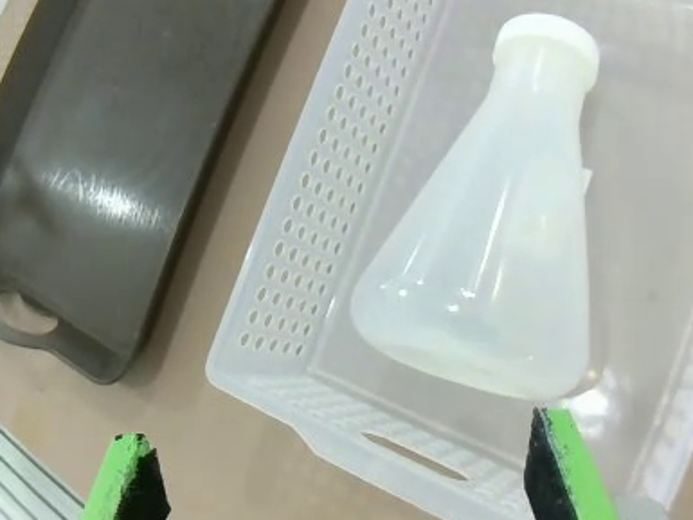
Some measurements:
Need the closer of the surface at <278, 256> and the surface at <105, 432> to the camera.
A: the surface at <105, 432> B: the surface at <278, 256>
B
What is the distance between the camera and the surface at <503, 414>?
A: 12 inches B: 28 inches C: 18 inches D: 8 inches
A
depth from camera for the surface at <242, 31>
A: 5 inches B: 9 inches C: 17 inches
C
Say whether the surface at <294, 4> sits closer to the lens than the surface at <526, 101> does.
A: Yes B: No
B
